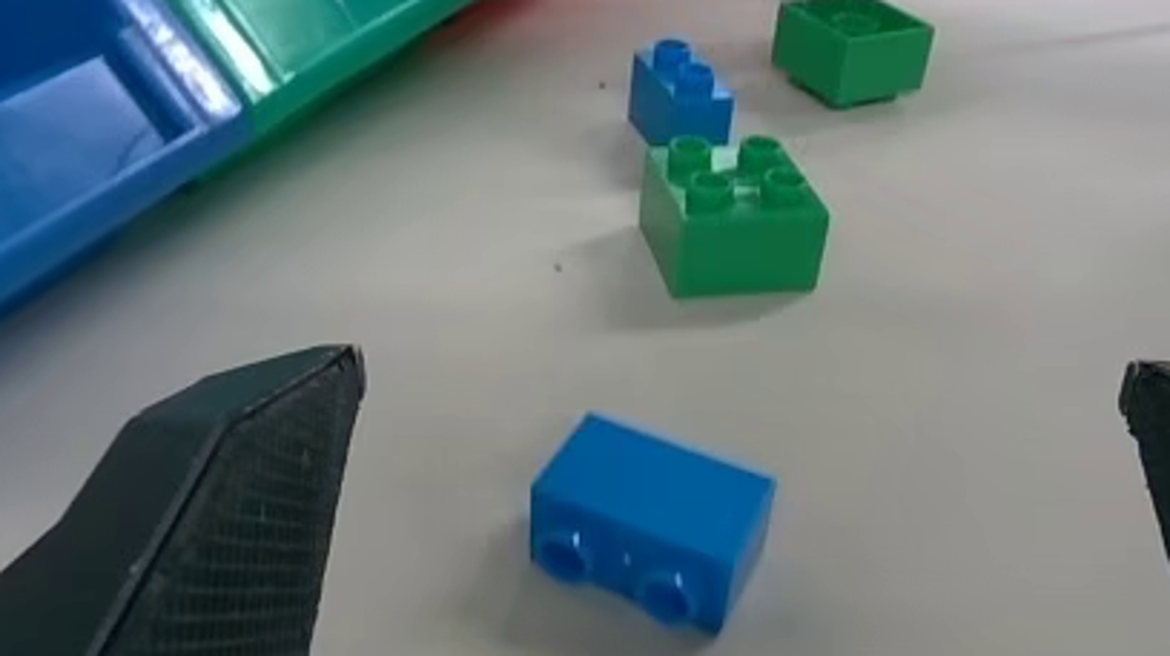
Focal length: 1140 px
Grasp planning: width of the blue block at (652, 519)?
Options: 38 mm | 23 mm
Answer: 23 mm
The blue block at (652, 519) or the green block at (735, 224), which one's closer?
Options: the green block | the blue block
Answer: the blue block
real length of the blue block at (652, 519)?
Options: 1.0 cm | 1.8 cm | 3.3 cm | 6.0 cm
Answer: 3.3 cm
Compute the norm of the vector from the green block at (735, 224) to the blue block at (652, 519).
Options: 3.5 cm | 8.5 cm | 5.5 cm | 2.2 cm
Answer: 8.5 cm
